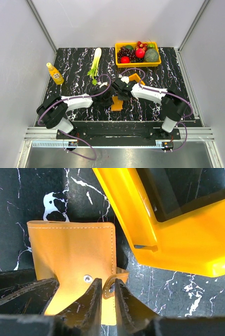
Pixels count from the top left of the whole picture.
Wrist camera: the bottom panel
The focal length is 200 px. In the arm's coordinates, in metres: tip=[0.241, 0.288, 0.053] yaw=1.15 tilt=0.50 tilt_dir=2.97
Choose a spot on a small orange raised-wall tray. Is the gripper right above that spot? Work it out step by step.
Small orange raised-wall tray: pixel (185, 242)
Spot straight below the gripper: (113, 270)
Offset right in the picture ~ 0.049 m
Offset up in the picture ~ 0.036 m
Picture right, in the arm's axes = (cos(yaw), sin(yaw)) = (cos(1.15), sin(1.15)) = (0.408, 0.913)
Picture up, in the arm's axes = (-sin(yaw), cos(yaw)) = (-0.913, 0.408)
Move = offset right * picture right + offset up * picture up = 0.049 * (0.408, 0.913) + 0.036 * (-0.913, 0.408) = (-0.013, 0.059) m
New position = tip + move = (0.241, 0.288) + (-0.013, 0.059) = (0.228, 0.347) m
Distance to move = sqrt((-0.013)**2 + 0.059**2) = 0.060 m
Lined up (within 0.02 m)? 0.060 >= 0.02, so no
